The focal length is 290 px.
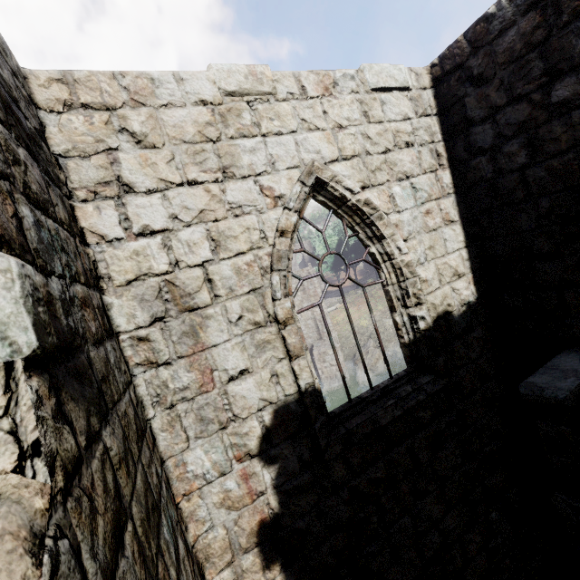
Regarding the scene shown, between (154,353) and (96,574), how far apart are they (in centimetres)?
195

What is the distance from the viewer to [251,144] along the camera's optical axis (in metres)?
3.29

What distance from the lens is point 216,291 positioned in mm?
3014

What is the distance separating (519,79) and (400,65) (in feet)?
5.09

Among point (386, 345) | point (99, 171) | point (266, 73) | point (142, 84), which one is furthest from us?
point (386, 345)

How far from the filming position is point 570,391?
3115mm

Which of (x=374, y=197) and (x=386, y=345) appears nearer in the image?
(x=374, y=197)

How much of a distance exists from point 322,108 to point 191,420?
3943 millimetres

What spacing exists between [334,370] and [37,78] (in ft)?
79.6

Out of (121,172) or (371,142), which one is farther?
(371,142)

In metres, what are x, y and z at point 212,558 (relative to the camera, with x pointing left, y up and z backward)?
(0.75, -2.60, -2.80)

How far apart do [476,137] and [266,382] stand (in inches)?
178

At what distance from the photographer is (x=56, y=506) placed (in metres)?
0.85

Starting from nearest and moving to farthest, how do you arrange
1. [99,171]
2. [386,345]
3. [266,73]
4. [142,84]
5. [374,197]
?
[99,171] < [142,84] < [266,73] < [374,197] < [386,345]

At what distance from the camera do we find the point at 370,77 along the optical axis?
401 cm

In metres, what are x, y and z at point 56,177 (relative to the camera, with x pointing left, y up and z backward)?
(1.91, 0.92, -2.37)

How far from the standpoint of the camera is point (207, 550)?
279 cm

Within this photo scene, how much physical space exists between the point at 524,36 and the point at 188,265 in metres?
4.74

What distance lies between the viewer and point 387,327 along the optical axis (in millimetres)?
28969

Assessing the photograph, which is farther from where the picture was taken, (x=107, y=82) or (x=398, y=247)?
(x=398, y=247)

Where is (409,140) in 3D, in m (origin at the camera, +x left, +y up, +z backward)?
(-1.75, 2.20, -4.26)

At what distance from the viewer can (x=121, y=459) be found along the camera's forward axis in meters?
1.57

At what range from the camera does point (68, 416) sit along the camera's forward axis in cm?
112
